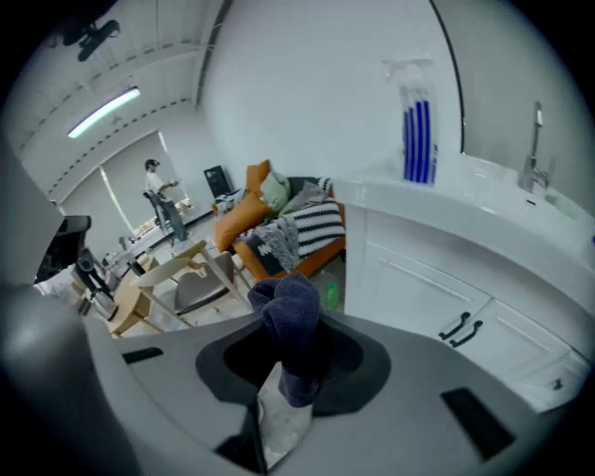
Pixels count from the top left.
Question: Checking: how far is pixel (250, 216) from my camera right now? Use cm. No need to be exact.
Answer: 103 cm

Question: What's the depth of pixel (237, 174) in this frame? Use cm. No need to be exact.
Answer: 214 cm

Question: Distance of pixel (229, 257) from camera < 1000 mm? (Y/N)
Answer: Y

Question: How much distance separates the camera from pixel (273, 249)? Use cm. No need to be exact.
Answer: 62 cm

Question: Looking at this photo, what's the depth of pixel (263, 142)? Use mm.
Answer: 1158 mm

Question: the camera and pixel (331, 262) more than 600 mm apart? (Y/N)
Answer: Y

